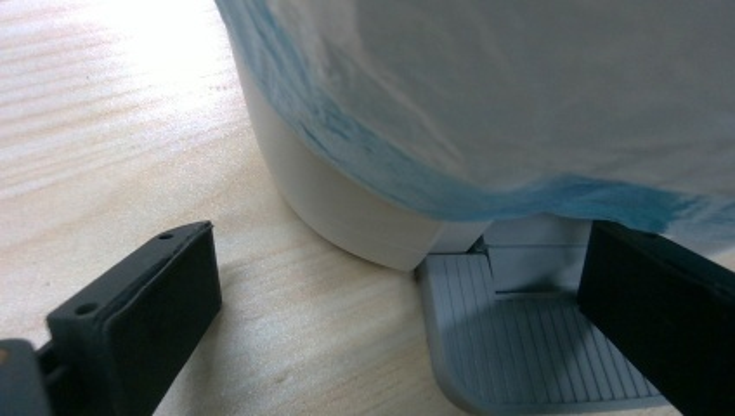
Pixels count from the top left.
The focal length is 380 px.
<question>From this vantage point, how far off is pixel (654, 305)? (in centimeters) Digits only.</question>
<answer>6.8</answer>
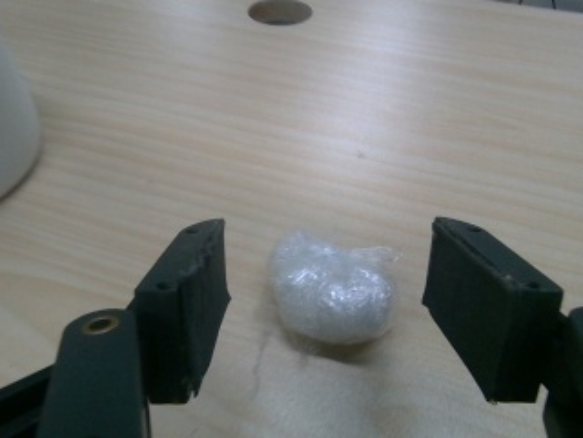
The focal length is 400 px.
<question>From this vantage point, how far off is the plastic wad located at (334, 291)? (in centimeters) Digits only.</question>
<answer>13.3</answer>
